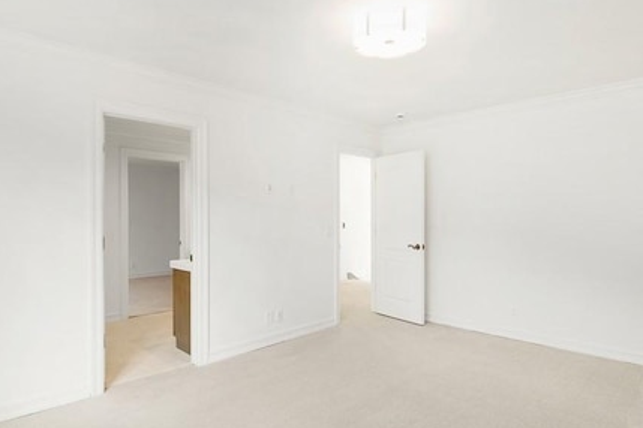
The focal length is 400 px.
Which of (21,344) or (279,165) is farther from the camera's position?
(279,165)

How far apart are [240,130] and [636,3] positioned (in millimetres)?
2937

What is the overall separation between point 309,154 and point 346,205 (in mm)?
4297

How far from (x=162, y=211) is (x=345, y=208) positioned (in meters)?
3.95

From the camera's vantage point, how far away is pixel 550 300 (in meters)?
4.10

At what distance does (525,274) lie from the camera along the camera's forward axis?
4268 millimetres

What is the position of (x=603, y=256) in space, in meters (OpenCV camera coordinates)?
(2.58, 0.39, 3.80)

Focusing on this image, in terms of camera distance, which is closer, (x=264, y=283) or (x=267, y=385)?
(x=267, y=385)

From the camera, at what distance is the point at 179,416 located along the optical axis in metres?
2.54

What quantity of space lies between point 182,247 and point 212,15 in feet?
12.7

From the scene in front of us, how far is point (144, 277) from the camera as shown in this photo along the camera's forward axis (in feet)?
26.7

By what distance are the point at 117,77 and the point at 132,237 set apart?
5.94m

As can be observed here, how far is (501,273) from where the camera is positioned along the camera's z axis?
14.5 feet

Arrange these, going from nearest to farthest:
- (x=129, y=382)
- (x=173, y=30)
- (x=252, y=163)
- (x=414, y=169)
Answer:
(x=173, y=30) → (x=129, y=382) → (x=252, y=163) → (x=414, y=169)

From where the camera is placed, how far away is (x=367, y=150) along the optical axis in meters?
5.18

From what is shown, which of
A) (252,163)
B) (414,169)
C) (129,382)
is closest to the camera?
(129,382)

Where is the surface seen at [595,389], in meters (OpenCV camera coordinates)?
(2.04, 1.31, 3.08)

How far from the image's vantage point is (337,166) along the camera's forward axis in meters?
4.78

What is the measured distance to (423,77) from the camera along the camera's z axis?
3.43 m

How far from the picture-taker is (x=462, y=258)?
15.5 feet

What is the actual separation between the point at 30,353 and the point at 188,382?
1084mm

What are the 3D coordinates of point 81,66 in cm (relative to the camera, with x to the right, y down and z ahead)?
(-170, -104, 278)

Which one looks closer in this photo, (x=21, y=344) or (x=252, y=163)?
(x=21, y=344)
